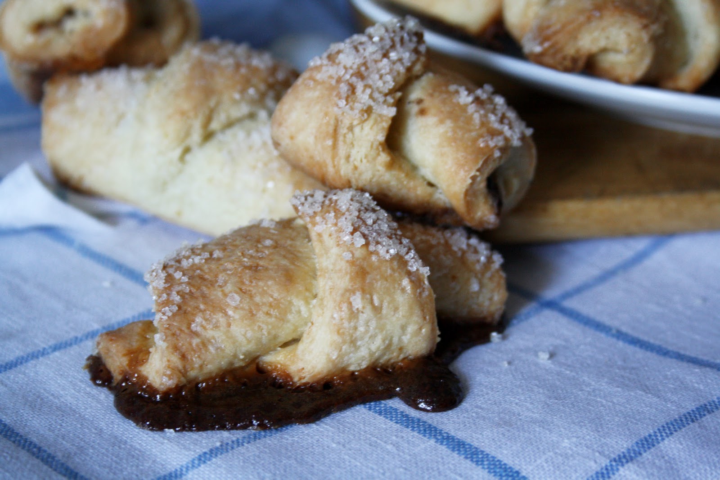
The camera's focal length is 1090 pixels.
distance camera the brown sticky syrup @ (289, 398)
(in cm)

22.0 centimetres

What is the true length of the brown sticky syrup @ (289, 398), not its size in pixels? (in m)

0.079 metres

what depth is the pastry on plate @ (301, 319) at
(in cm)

22.5 centimetres

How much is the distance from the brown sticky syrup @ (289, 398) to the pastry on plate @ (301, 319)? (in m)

0.016 metres

